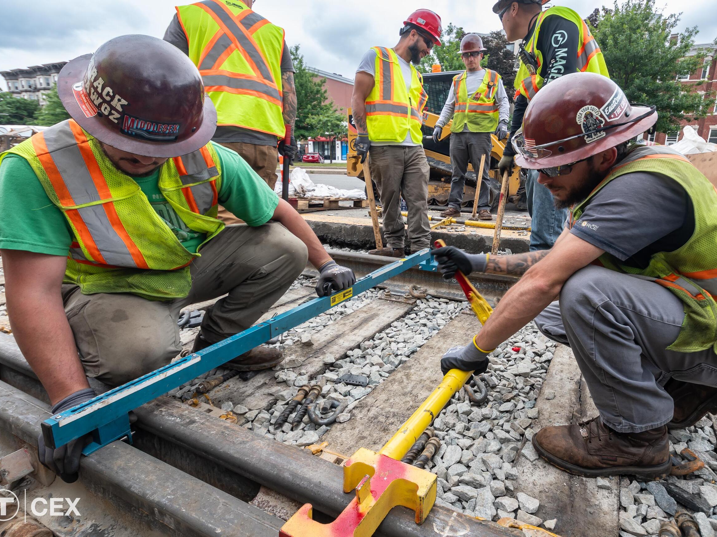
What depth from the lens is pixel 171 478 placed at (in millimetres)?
1396

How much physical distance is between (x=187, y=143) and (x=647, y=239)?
1.77 meters

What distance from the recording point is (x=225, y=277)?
8.02 ft

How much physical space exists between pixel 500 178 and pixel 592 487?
698 cm

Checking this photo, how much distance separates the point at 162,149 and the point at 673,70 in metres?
28.2

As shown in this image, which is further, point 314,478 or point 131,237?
point 131,237

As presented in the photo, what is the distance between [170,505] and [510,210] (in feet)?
27.3

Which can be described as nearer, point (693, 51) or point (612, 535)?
point (612, 535)

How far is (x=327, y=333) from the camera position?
3.13 metres

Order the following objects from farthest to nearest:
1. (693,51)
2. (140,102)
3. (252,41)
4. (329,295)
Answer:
(693,51)
(252,41)
(329,295)
(140,102)

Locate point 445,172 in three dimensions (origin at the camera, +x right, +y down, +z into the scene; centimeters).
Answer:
(175, -194, 862)

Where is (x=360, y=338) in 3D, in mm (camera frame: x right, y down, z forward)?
(20, 484, 2994)

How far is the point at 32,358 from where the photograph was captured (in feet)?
5.46

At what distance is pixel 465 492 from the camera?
1604 mm

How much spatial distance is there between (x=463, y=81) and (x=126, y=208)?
6.05 meters

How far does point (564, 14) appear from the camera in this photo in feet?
9.96

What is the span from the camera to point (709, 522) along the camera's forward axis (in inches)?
56.0

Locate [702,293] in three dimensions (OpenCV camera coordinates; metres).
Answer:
(1.24, 0.09, 1.51)

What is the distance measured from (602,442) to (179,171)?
2.15 m

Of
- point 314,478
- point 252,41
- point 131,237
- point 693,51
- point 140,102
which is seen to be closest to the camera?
point 314,478

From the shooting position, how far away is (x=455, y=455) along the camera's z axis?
1.81 metres

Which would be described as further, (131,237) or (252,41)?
(252,41)

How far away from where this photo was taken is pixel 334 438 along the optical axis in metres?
1.98
